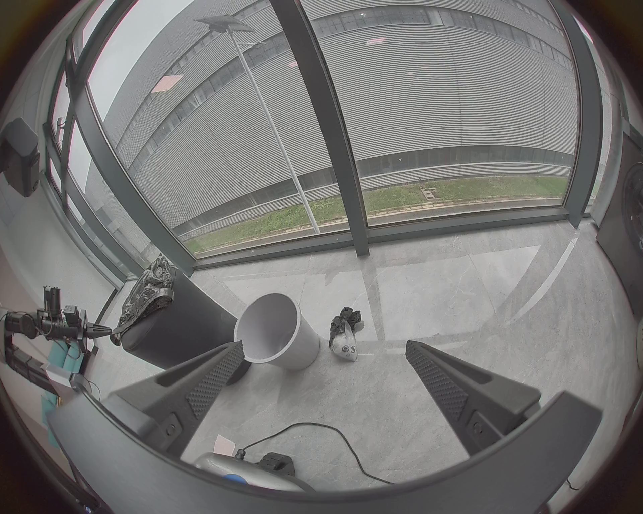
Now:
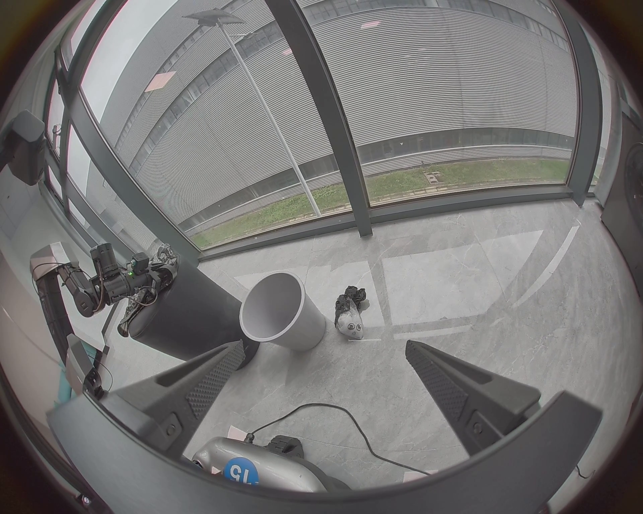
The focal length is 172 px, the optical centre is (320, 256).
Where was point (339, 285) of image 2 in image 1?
[334, 305]
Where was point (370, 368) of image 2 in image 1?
[363, 390]
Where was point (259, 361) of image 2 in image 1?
[251, 378]
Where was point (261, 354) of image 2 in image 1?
[253, 371]
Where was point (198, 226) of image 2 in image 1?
[194, 231]
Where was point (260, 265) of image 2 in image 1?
[256, 279]
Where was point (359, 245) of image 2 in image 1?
[356, 265]
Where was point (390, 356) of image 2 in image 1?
[383, 378]
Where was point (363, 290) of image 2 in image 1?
[358, 312]
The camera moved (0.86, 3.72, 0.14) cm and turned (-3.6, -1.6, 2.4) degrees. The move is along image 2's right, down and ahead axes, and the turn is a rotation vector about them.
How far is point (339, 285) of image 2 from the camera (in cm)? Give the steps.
In image 1: (334, 305)
Lens distortion: small
Corrected for the turn = (334, 305) rotated by (3.6, 1.6, -2.4) degrees = (340, 293)
Shift in y = 293 - 285 = 8 px, too small to triangulate
Depth by eye ≈ 73.6 cm
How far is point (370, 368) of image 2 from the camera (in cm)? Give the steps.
In image 1: (363, 390)
Lens distortion: too large to triangulate
Depth by eye ≈ 47.6 cm
